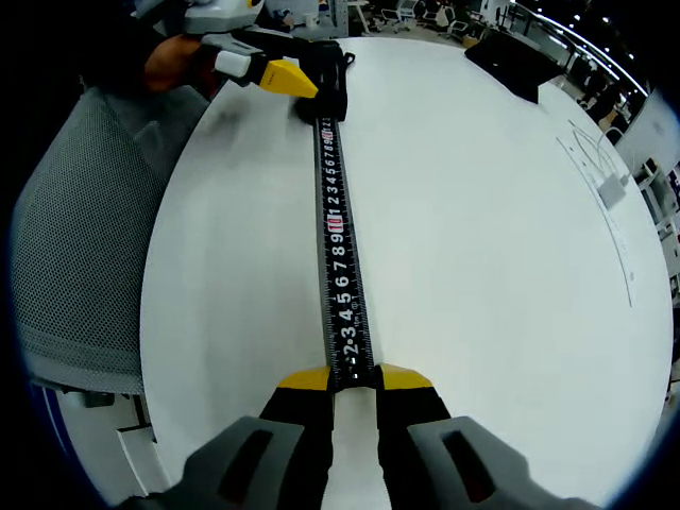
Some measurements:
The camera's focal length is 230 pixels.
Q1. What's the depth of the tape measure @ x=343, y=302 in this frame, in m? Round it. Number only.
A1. 0.12

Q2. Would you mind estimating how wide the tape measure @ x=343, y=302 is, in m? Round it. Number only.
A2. 0.02

